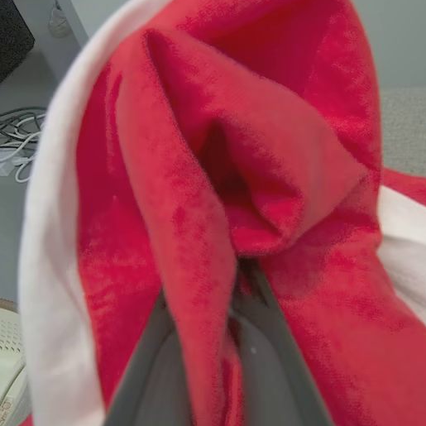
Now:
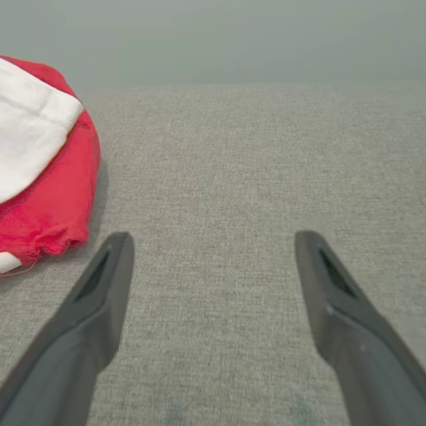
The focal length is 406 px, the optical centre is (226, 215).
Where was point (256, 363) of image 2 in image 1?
out of view
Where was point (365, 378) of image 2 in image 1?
on the gripper
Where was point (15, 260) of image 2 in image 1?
out of view
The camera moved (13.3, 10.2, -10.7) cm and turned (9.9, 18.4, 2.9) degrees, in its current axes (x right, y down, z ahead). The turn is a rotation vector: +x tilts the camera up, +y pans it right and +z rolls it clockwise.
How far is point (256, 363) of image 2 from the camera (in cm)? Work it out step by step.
In image 1: out of view, so can't triangulate
Estimated depth ≈ 16.3 cm
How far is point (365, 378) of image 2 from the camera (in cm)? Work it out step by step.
In image 1: it moves with the camera, so can't triangulate
Estimated depth ≈ 6.8 cm
